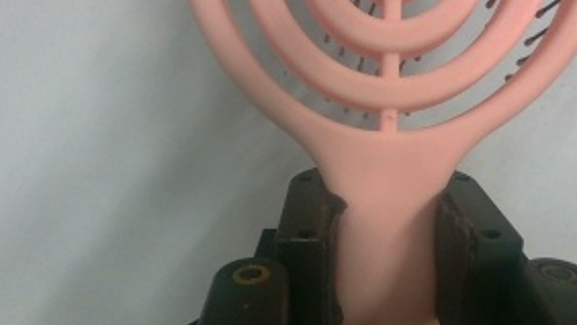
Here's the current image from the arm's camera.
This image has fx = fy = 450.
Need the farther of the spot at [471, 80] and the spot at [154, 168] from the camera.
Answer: the spot at [154, 168]
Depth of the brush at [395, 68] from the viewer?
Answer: roughly 0.069 m
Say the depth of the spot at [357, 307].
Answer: roughly 0.076 m
